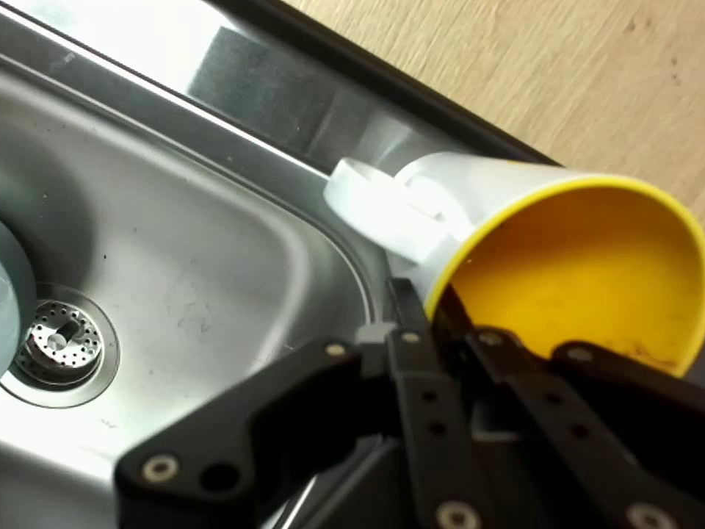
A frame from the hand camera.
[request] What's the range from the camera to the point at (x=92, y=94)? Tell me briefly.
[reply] Roughly 26.5 cm.
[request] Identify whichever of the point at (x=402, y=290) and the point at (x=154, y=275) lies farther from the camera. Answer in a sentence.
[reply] It would be the point at (x=154, y=275).
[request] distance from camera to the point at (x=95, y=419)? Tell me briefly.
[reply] 47.3 cm from the camera.
